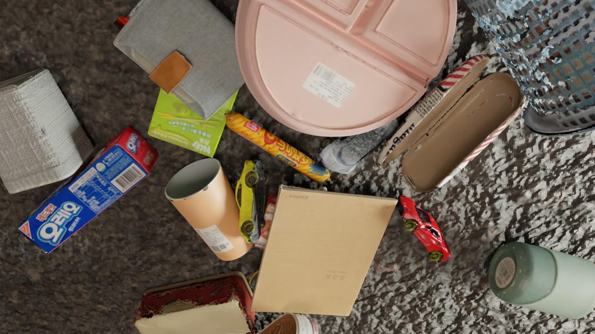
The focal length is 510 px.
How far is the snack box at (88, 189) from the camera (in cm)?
65.6
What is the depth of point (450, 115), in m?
0.521
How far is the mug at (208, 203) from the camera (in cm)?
65.0
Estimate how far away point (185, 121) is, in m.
0.568
